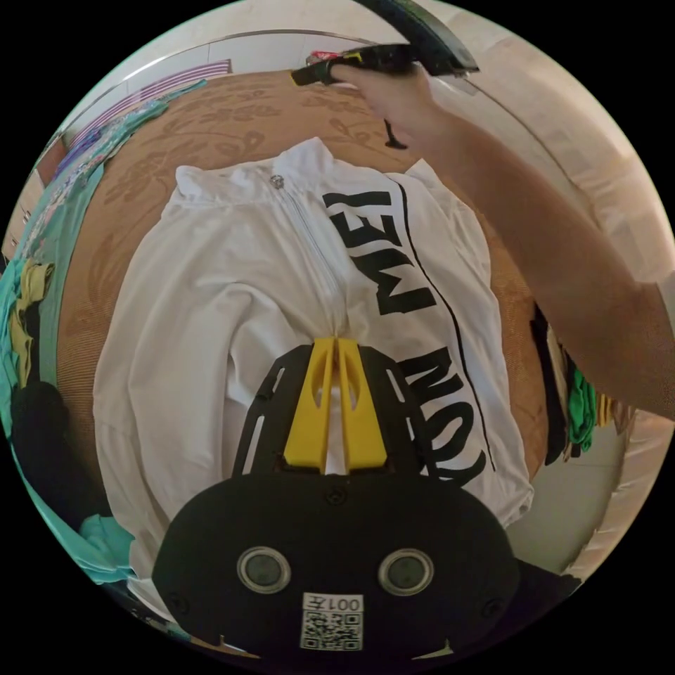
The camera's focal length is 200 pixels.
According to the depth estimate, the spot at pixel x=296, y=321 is 17 cm from the camera.
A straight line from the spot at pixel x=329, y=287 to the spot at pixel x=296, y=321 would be 5 cm long.
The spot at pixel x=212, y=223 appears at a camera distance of 17 cm.
